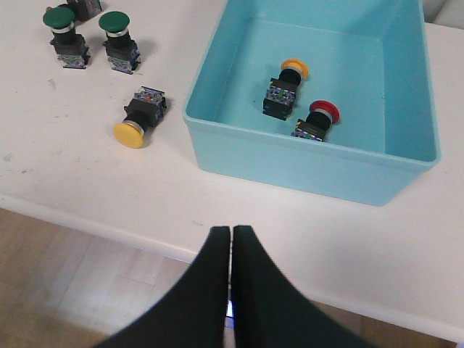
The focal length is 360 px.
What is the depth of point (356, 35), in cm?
56.0
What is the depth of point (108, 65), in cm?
51.2
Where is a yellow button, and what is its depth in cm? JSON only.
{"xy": [126, 133], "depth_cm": 41.9}
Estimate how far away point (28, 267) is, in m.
1.08
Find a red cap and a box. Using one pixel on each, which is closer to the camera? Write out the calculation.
Red cap: at (326, 105), depth ~ 43.6 cm
Box: at (363, 50), depth ~ 54.4 cm
Compare the depths: 43.6 < 54.4
Closer to the camera: red cap
